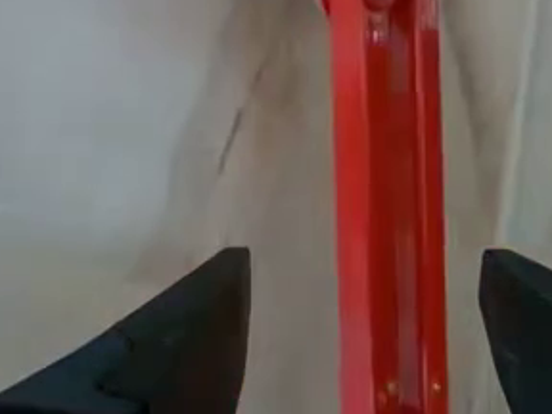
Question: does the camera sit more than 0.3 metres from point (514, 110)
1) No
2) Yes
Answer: 1) No

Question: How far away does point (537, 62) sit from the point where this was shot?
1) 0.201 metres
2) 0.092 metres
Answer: 1) 0.201 metres

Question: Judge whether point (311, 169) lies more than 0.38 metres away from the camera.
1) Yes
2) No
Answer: 2) No

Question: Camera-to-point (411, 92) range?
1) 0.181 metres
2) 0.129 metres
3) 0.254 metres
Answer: 2) 0.129 metres

